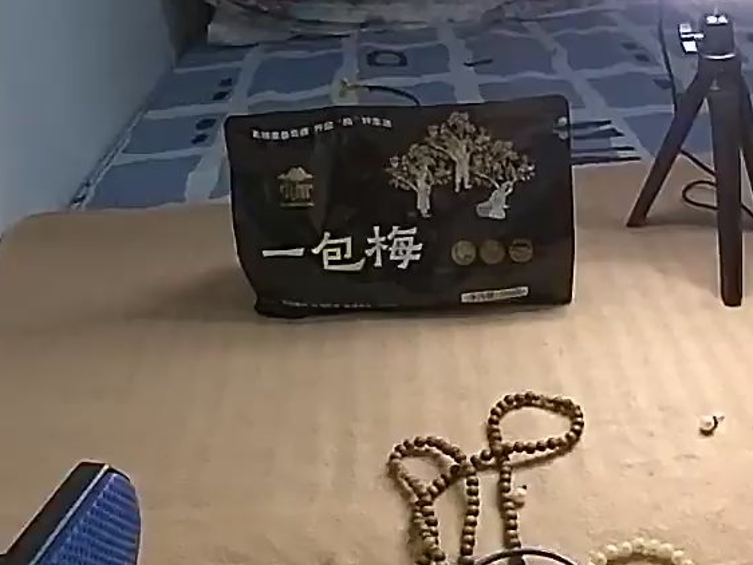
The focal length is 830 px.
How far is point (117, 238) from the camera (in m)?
0.686
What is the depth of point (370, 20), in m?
1.273
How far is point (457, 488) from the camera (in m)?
0.438
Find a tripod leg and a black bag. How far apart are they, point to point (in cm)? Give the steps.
Tripod leg: pixel (694, 95), depth: about 59.2 cm
Black bag: pixel (374, 204), depth: about 56.1 cm
Difference across the image: about 24.6 cm
Depth difference = 59.2 - 56.1 = 3.1 cm
Straight-line distance = sqrt(difference across the image^2 + depth difference^2) = sqrt(24.6^2 + 3.1^2) = 24.8 cm
